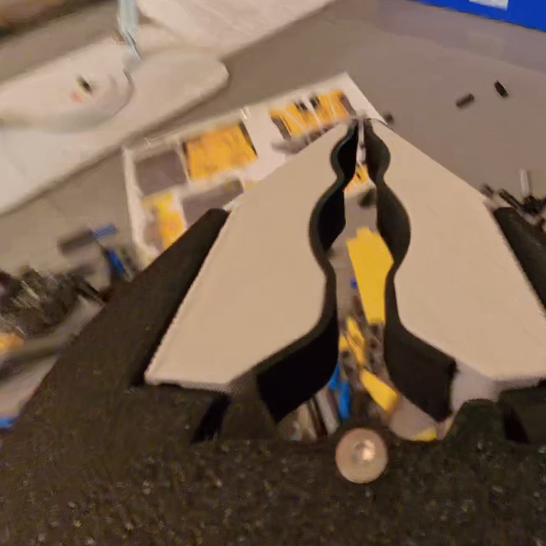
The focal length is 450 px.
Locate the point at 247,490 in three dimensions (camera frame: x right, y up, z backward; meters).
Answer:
(-0.002, -0.022, -0.057)

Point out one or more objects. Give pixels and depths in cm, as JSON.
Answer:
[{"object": "sticker sheet", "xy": [212, 155], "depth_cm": 34.4}, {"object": "yellow beam", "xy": [368, 265], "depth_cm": 24.5}]

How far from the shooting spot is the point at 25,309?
0.937 feet

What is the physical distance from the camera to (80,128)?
391mm

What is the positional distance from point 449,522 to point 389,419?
6.91 inches

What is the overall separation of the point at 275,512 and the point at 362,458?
1.1cm

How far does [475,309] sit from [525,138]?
10.78 inches

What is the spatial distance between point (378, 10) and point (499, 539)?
479mm

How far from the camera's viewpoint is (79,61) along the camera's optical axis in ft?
1.477

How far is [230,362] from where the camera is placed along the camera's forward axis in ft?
0.240

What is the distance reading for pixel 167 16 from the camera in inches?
19.02

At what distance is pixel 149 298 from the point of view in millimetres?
84

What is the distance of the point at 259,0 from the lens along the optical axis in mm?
468

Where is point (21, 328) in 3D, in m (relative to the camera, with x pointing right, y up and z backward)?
(-0.127, -0.023, -0.282)

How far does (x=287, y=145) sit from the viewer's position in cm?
33.1
